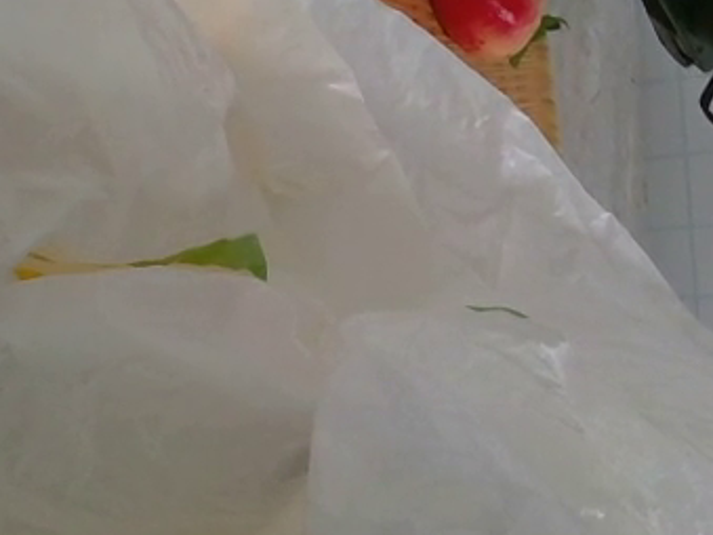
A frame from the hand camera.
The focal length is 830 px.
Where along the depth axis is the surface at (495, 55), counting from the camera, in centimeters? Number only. 41.1
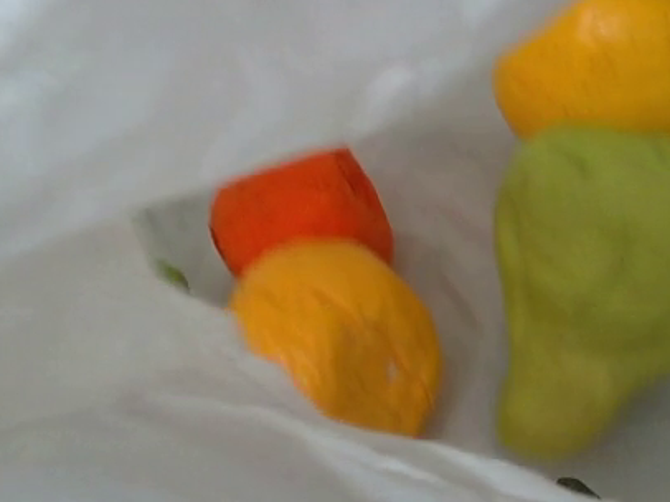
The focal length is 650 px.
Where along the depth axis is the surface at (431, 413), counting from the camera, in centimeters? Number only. 19.7
